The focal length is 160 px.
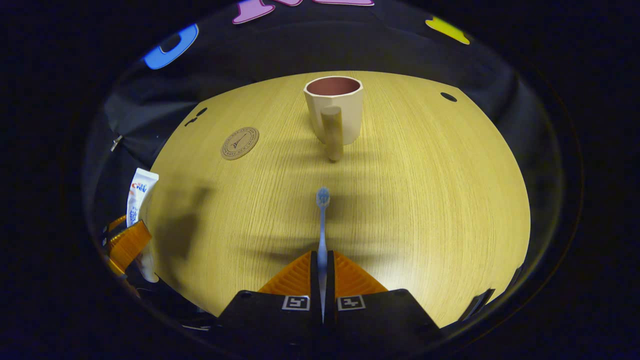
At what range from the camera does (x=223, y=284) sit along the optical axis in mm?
160

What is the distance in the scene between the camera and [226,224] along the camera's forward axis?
0.206 meters

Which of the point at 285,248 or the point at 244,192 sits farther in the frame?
the point at 244,192

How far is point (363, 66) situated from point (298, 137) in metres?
0.364

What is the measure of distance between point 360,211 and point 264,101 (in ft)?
1.221

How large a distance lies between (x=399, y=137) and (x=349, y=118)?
0.101 meters

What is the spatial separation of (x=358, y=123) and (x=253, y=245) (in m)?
0.242

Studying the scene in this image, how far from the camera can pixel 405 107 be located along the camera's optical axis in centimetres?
26.4

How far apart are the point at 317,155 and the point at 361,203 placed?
0.103 m

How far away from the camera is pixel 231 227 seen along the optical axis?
0.202 metres

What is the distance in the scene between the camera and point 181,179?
0.268m

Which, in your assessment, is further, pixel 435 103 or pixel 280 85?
pixel 280 85

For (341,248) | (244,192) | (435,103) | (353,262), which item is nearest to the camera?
(353,262)

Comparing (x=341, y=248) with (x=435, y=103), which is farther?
(x=435, y=103)

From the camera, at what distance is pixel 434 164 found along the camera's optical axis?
200 millimetres

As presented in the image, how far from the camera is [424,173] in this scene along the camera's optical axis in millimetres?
196

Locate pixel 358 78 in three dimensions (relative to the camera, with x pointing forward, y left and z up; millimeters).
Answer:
(345, -107, 335)

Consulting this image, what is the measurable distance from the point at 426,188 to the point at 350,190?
0.355ft

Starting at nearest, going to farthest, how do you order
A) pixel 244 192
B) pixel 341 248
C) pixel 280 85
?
pixel 341 248, pixel 244 192, pixel 280 85

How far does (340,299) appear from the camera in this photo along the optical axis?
0.063 meters

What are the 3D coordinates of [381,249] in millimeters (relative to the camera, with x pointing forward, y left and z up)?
(164, -72, -86)

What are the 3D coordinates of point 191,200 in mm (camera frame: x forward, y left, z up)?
(237, 250, -35)

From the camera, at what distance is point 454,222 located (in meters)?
0.157
